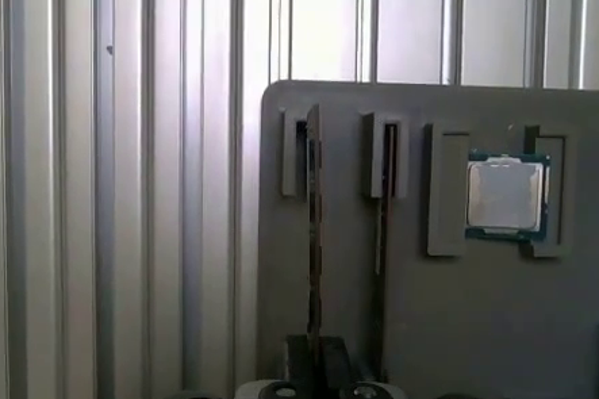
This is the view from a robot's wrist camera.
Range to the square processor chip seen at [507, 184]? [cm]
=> I'd estimate 23cm.
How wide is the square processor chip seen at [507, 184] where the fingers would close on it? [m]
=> The square processor chip seen at [507, 184]: about 0.03m.
